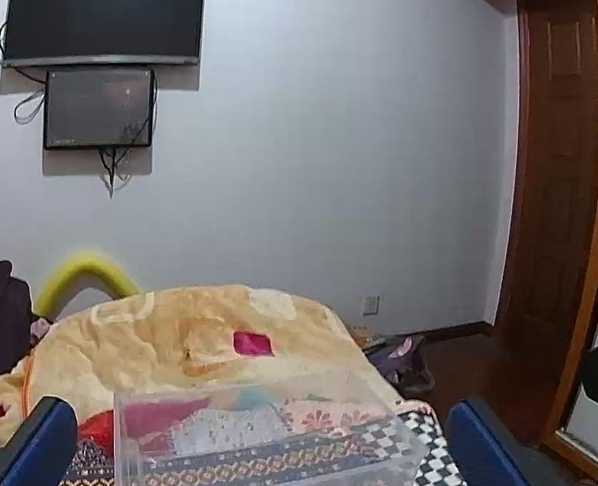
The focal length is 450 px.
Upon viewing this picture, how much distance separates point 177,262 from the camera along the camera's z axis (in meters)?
1.715

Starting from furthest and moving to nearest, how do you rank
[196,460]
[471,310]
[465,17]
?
1. [471,310]
2. [465,17]
3. [196,460]

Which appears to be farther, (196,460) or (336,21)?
(336,21)

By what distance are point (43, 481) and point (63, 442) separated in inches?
0.57

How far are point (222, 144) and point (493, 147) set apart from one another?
152.6cm

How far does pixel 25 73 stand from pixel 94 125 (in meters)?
0.361

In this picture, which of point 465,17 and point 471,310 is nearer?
point 465,17

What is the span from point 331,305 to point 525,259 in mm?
1149

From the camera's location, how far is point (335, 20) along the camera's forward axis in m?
1.781

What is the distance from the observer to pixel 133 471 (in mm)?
364

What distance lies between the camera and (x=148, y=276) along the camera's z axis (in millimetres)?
1677

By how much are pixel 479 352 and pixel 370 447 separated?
2.079m

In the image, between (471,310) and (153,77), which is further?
(471,310)

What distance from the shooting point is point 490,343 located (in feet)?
7.874

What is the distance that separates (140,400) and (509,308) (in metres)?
2.405

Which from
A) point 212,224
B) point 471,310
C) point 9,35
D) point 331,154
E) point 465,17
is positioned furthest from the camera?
point 471,310

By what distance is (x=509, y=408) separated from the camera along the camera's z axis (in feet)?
5.648

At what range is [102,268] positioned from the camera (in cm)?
156.6

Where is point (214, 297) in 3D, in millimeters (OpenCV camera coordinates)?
(-193, 123, 1000)

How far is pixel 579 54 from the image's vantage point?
1795 millimetres

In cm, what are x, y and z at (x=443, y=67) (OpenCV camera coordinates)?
(74.0, -89.6, 206.4)

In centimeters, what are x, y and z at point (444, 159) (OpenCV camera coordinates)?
(74.5, -42.8, 216.9)

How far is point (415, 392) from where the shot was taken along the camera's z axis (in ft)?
5.841
